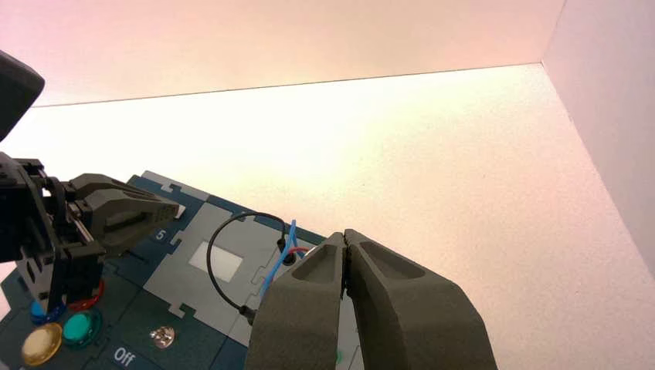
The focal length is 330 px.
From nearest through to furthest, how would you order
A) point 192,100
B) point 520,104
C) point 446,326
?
point 446,326 → point 520,104 → point 192,100

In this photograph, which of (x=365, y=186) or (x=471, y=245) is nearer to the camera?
(x=471, y=245)

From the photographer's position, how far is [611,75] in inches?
14.20

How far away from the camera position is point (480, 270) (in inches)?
13.70

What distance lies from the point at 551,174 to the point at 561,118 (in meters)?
0.102

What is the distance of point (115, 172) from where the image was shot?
0.512 metres

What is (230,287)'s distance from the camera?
28.6 centimetres

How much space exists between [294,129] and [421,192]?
0.698ft

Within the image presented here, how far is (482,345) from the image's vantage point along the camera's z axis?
7.0 centimetres

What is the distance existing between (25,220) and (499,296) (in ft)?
1.313

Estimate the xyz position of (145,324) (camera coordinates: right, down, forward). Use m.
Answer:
(-0.151, 0.118, 0.279)

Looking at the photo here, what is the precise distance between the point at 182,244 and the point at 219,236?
37 millimetres

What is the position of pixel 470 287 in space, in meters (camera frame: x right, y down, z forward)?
(0.154, 0.105, 0.340)

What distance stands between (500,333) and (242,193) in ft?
1.113

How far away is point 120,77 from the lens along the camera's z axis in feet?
1.860

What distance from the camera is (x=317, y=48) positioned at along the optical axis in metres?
0.504

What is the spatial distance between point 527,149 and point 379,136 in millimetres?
192

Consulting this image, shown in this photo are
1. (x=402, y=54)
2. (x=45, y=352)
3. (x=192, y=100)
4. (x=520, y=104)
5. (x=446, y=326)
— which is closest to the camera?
(x=446, y=326)

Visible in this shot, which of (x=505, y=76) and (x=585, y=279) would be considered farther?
(x=505, y=76)

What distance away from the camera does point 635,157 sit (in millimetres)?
334

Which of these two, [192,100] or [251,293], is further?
[192,100]

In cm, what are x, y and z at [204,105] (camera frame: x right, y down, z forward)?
(-20.6, -14.1, 57.0)

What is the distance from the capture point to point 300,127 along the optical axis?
0.505 meters
